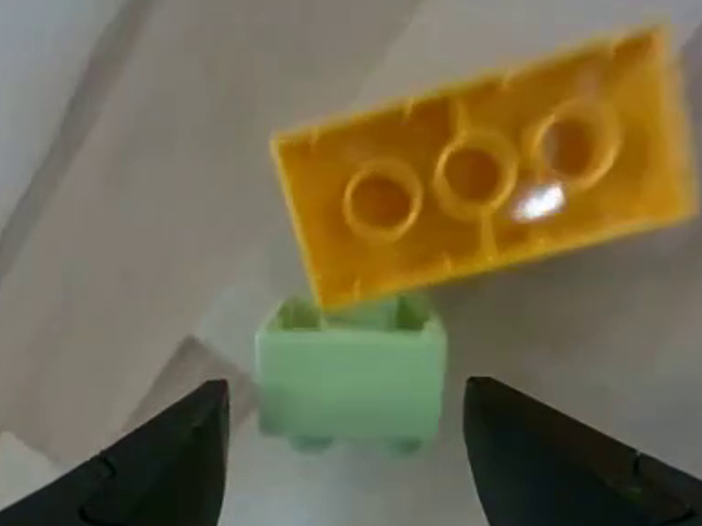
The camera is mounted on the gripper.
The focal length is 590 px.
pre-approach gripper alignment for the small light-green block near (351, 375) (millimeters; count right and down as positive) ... (-1, -9)
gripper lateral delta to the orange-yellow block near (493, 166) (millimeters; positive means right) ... +23
